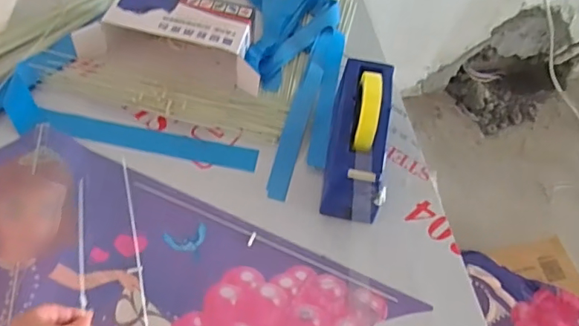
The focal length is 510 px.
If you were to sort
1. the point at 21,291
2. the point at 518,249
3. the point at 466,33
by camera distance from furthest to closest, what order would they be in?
the point at 466,33 > the point at 518,249 > the point at 21,291

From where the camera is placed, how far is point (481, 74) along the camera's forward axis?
1.484 meters

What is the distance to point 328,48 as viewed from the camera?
81.6 centimetres

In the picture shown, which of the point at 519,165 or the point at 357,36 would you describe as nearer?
the point at 357,36

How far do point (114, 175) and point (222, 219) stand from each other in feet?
0.508

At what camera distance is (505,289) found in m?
0.970

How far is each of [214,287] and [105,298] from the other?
12.4 centimetres

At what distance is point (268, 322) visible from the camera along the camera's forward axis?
23.10 inches

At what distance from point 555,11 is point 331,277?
94.9 cm

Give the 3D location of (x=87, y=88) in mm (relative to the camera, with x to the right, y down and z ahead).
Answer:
(-303, -111, 738)

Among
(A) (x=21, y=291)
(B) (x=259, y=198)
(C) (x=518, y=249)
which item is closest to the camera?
(A) (x=21, y=291)

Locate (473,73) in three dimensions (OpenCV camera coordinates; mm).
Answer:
(496, -244, 1408)

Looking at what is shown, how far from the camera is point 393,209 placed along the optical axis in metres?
0.683

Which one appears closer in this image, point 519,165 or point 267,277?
point 267,277

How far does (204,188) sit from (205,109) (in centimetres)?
12.6

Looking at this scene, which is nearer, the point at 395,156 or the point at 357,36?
the point at 395,156

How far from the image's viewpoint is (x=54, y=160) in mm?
662

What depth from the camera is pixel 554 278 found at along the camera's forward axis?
3.262 feet

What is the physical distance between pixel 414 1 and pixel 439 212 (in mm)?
538

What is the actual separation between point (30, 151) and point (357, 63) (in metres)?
0.457

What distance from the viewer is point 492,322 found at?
93.6 cm

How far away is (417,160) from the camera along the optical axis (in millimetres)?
728

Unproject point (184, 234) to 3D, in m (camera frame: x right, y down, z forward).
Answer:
(-0.131, 0.088, 0.631)
